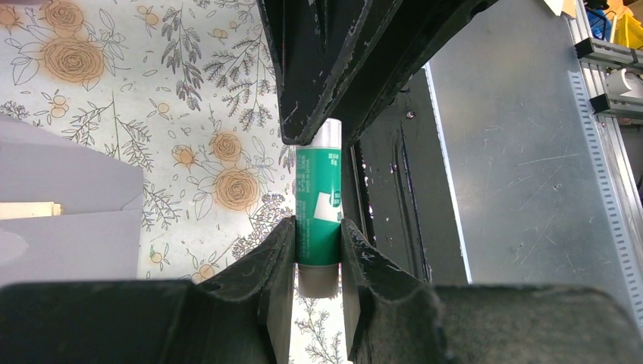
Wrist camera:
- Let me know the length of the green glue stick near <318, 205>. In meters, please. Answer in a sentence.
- The object referred to as the green glue stick near <318, 205> is roughly 0.068 m long.
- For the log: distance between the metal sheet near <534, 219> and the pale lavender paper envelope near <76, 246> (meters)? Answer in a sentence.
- The estimated distance from the pale lavender paper envelope near <76, 246> to the metal sheet near <534, 219> is 0.539 m.
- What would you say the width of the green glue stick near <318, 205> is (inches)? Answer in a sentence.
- From the image, the width of the green glue stick near <318, 205> is estimated at 0.7 in.
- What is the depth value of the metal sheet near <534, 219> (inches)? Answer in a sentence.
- The depth of the metal sheet near <534, 219> is 18.3 in.
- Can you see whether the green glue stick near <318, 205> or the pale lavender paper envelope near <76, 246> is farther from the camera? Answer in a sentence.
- Of the pair the green glue stick near <318, 205> and the pale lavender paper envelope near <76, 246>, the one farther out is the pale lavender paper envelope.
